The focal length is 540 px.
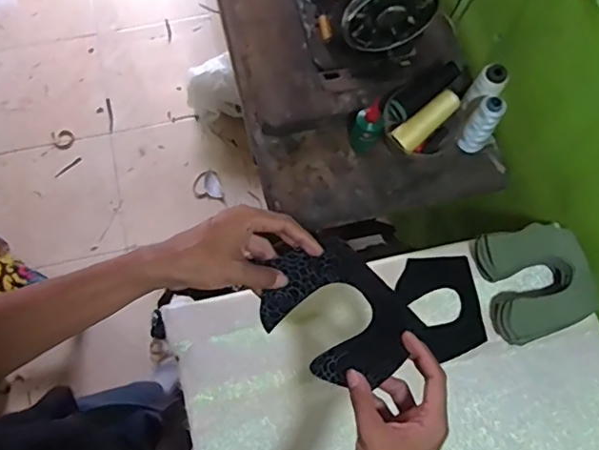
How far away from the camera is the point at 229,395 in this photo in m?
0.757

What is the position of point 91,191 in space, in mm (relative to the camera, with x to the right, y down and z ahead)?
(-656, -106, 1669)

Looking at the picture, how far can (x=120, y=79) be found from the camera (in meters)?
1.799

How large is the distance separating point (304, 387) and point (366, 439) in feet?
1.023

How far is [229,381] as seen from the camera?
2.500 feet

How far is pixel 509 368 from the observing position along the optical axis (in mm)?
792

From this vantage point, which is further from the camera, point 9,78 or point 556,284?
point 9,78

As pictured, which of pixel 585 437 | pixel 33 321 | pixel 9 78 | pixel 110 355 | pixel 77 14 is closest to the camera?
pixel 33 321

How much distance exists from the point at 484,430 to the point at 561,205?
37.1cm

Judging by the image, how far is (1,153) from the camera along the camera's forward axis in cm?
165.9

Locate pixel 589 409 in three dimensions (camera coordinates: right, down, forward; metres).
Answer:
(0.399, 0.256, 0.780)

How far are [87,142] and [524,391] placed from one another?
4.828 feet

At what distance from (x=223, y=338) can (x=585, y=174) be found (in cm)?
57.0

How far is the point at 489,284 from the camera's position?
829mm

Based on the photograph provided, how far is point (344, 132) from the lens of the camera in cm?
92.1

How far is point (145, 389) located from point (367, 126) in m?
0.619

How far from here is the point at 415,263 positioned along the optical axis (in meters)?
0.832

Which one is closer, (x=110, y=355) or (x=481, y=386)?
(x=481, y=386)

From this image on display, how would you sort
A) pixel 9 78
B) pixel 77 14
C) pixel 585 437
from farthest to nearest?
pixel 77 14 → pixel 9 78 → pixel 585 437

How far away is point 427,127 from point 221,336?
17.76 inches

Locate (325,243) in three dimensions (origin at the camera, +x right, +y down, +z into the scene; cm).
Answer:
(2.4, 1.8, 53.5)

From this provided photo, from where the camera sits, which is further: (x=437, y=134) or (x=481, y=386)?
(x=437, y=134)

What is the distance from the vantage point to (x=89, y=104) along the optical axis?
175.9 centimetres
